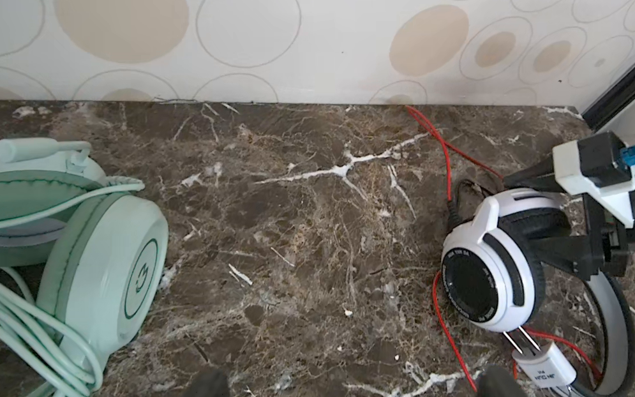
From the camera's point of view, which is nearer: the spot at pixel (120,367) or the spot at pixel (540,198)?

the spot at pixel (120,367)

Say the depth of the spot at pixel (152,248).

32.4 centimetres

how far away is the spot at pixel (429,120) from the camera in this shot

57.8 centimetres

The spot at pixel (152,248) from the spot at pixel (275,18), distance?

23.7 centimetres

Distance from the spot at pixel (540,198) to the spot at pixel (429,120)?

20.7 centimetres

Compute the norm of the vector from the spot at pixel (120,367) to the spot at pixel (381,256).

24.4 centimetres

